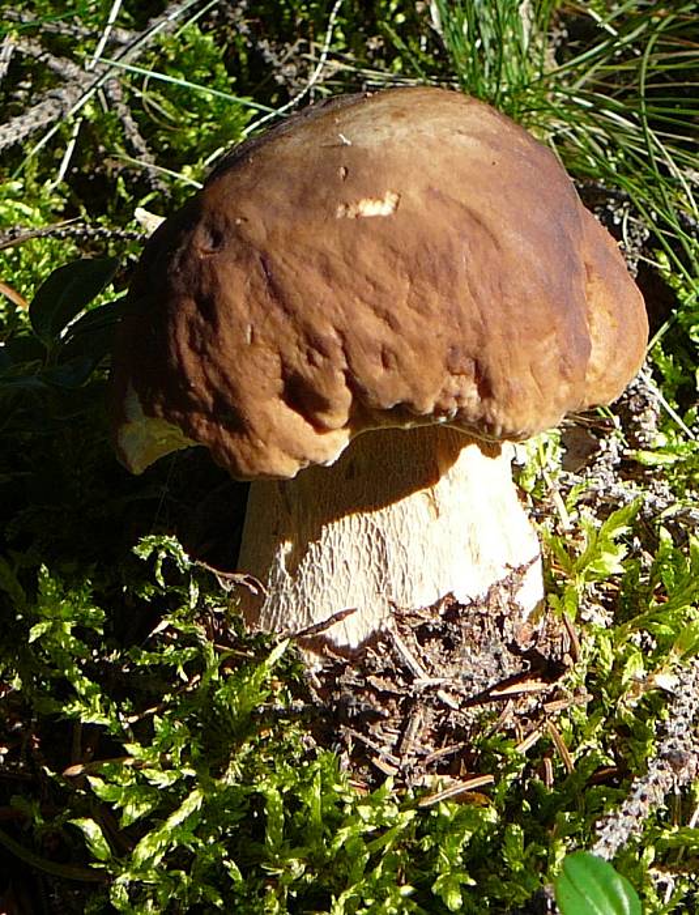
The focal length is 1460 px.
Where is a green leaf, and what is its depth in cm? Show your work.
Position in the image: (68, 294)
Edge pixels: (34, 328), (114, 258)
Apparent size = sqrt((114 - 34)^2 + (328 - 258)^2) = 106 px
True size ≈ 2.6 cm
Depth = focal length * true size / apparent size = 1460 * 2.6 / 106 = 35.8 cm
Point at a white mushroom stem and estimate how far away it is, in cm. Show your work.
Position in the image: (386, 533)
Edge pixels: (239, 567), (519, 502)
Apparent size = sqrt((519 - 239)^2 + (567 - 502)^2) = 287 px
True size ≈ 6.3 cm
Depth = focal length * true size / apparent size = 1460 * 6.3 / 287 = 32.0 cm
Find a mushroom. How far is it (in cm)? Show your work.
Position in the image: (374, 350)
Edge pixels: (280, 629), (460, 96)
Apparent size = sqrt((460 - 280)^2 + (629 - 96)^2) = 563 px
True size ≈ 10.9 cm
Depth = focal length * true size / apparent size = 1460 * 10.9 / 563 = 28.3 cm
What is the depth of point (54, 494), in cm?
35.9
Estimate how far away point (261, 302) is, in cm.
27.7
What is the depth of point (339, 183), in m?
0.280
